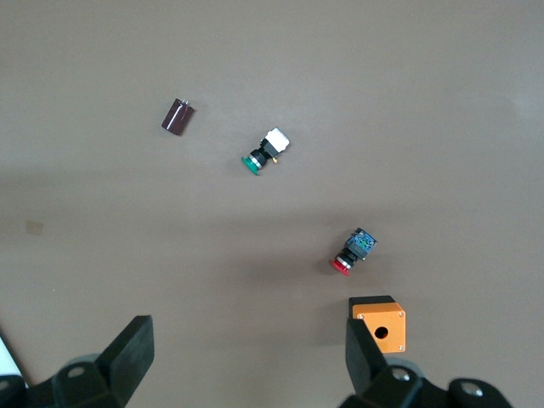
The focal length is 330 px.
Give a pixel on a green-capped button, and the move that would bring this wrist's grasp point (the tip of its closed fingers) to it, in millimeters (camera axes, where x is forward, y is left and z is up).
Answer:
[263, 153], offset (364, 6, 143)

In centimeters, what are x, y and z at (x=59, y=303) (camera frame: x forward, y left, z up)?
(58.7, 38.6, -17.6)

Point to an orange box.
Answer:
(380, 323)

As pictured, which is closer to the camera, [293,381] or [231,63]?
[231,63]

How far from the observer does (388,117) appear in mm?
540

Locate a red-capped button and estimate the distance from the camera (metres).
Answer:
(353, 252), 0.548 metres

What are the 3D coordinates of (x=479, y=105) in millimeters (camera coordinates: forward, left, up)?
(538, -339, 164)

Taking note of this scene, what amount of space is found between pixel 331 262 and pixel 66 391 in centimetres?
49.9

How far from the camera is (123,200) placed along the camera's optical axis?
56.0 centimetres

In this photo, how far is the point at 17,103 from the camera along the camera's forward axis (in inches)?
21.18

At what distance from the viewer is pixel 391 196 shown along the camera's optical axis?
0.559 meters

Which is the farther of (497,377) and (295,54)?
(497,377)

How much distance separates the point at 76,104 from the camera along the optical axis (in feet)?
1.766

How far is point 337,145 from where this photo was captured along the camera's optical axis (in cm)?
54.7

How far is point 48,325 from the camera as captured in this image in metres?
0.593

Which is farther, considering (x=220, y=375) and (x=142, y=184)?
(x=220, y=375)

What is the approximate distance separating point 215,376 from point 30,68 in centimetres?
61.7

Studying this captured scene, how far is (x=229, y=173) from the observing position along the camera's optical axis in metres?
0.554

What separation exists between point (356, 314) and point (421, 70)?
410mm

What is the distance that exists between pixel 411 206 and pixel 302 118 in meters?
0.240
